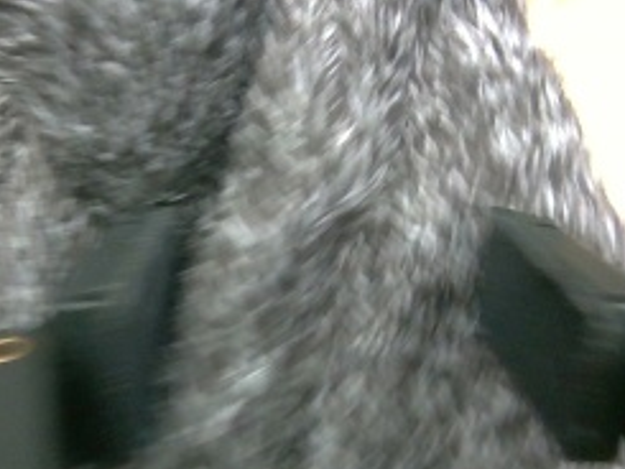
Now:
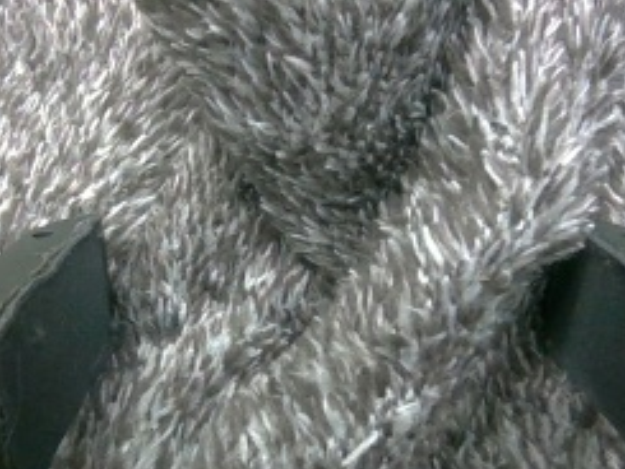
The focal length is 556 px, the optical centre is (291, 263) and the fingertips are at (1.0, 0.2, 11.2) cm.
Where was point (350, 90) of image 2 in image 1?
[169, 92]
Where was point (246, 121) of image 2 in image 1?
[72, 125]
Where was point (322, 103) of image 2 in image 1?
[145, 105]
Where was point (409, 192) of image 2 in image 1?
[228, 185]
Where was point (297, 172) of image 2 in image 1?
[128, 172]
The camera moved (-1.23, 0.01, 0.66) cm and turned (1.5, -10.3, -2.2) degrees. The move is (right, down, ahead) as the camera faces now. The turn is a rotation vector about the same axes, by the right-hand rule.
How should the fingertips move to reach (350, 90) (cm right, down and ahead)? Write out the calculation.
In image 1: (169, 92)
Lens distortion: small
Without the rotation = (169, 92) rotated by (-1.5, 10.3, 2.2) degrees = (277, 109)
Disparity in x = 277 − 350 = -73 px
Pixels from centre = 277 − 291 = -14 px
Depth = (focal length × move right − pixels from centre × move ahead) / disparity = (556 × (-1.23) − (-14) × 0.66) / (-73) = (-683.88 − (-9.24)) / (-73) = -674.64 / (-73) = 9.2 cm
Right of the camera = (x − centre x) × depth / focal length = (350 − 291) × 9.2 / 556 = 1.0 cm
Down from the camera = (y − centre y) × depth / focal length = (90 − 263) × 9.2 / 556 = -2.9 cm
From the fingertips = (right, down, depth) − fingertips = (1.0, -2.9, 9.2) − (1.0, 0.2, 11.2) = (0.0, -3.1, -2.0) cm
Between the fingers? no
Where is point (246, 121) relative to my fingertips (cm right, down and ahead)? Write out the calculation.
In image 1: (72, 125)
Lens distortion: small
Without the rotation = (72, 125) rotated by (-1.5, 10.3, 2.2) degrees = (187, 141)
Disparity in x = 187 − 246 = -59 px
Pixels from centre = 187 − 291 = -104 px
Depth = (focal length × move right − pixels from centre × move ahead) / disparity = (556 × (-1.23) − (-104) × 0.66) / (-59) = (-683.88 − (-68.64)) / (-59) = -615.24 / (-59) = 10.4 cm
Right of the camera = (x − centre x) × depth / focal length = (246 − 291) × 10.4 / 556 = -0.8 cm
Down from the camera = (y − centre y) × depth / focal length = (121 − 263) × 10.4 / 556 = -2.7 cm
From the fingertips = (right, down, depth) − fingertips = (-0.8, -2.7, 10.4) − (1.0, 0.2, 11.2) = (-1.8, -2.9, -0.8) cm
Between the fingers? no
